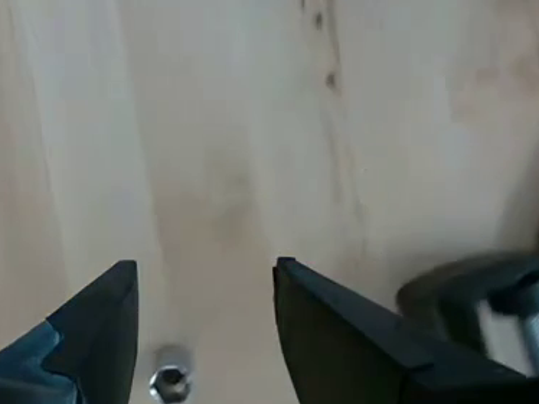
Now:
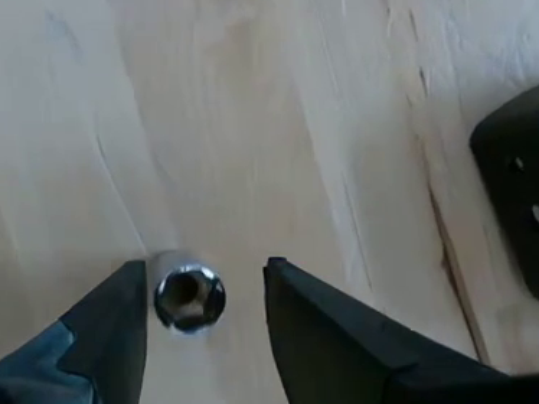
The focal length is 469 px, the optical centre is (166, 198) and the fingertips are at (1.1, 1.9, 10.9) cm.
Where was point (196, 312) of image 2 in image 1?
[179, 391]
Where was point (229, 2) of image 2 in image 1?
[232, 188]
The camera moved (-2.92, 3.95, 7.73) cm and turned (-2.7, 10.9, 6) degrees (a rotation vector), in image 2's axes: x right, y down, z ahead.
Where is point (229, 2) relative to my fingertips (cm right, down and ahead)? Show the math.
Match in image 1: (232, 188)
Lens distortion: small
With the camera's turn undone = (232, 188) rotated by (2.7, -10.9, -6) degrees = (140, 164)
Shift in y = 164 - 2 = 162 px
Pixels from centre = 164 - 198 = -34 px
Depth = (focal length · move down - pixels from centre · move ahead) / shift = (469 · 3.95 - (-34) · 7.73) / 162 = (1852.55 - (-262.82)) / 162 = 2115.37 / 162 = 13.1 cm
Right of the camera = (x - centre x) · depth / focal length = (229 - 166) · 13.1 / 469 = 1.8 cm
Down from the camera = (y - centre y) · depth / focal length = (2 - 198) · 13.1 / 469 = -5.5 cm
From the fingertips = (right, down, depth) - fingertips = (1.8, -5.5, 13.1) - (1.1, 1.9, 10.9) = (0.7, -7.4, 2.2) cm
If I closed now, would that point be between the fingertips? no
